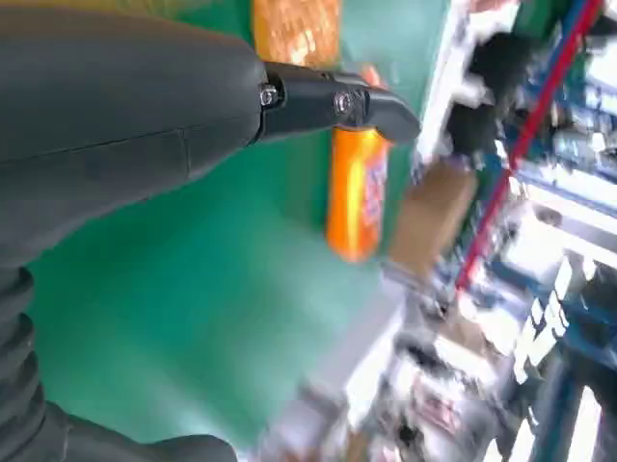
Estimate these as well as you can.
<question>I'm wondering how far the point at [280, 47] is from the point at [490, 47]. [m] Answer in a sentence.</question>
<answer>The segment joining the point at [490, 47] and the point at [280, 47] has a length of 0.662 m.</answer>
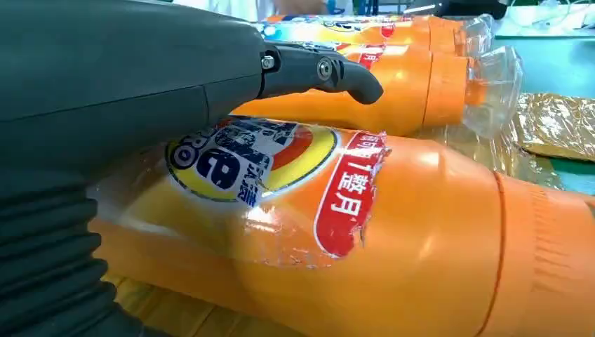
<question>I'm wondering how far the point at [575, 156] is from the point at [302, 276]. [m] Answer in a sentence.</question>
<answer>The segment joining the point at [302, 276] and the point at [575, 156] has a length of 0.228 m.</answer>
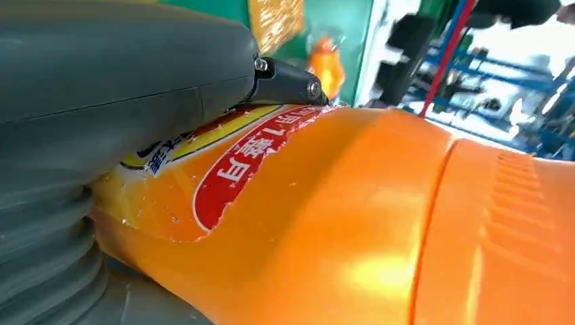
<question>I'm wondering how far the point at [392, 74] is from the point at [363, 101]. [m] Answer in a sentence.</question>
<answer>The segment joining the point at [363, 101] and the point at [392, 74] has a length of 0.115 m.</answer>
